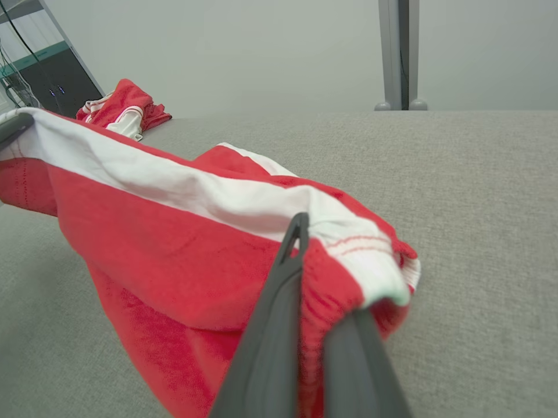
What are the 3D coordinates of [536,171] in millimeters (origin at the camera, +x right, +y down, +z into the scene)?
(206, -30, 202)

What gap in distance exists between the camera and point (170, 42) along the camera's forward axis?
79.0cm

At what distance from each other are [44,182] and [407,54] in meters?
0.624

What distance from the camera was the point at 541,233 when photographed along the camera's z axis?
16.3 centimetres

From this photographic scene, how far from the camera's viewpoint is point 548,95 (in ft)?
1.521

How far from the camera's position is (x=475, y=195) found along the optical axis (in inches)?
7.94

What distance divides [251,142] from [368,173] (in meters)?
0.177

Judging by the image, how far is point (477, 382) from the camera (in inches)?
4.90

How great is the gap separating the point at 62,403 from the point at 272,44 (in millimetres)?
703

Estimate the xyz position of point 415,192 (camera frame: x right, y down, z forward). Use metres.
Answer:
(0.112, -0.014, 0.223)

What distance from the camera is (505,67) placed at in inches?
18.59

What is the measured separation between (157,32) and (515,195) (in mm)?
904

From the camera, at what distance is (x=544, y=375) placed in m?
0.115

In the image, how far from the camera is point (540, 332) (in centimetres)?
12.7

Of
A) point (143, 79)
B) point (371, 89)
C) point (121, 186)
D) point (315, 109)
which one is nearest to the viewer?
point (121, 186)

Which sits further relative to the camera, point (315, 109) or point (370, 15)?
point (315, 109)

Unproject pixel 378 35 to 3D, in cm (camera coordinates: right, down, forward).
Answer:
(19.7, -34.9, 54.4)

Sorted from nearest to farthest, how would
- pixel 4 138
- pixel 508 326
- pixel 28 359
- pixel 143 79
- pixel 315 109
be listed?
pixel 508 326
pixel 4 138
pixel 28 359
pixel 315 109
pixel 143 79

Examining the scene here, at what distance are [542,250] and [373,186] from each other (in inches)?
5.02

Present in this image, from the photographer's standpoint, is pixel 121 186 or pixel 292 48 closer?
pixel 121 186

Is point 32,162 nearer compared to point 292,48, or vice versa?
point 32,162

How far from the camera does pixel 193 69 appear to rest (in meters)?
0.822

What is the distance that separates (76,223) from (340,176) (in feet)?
0.667
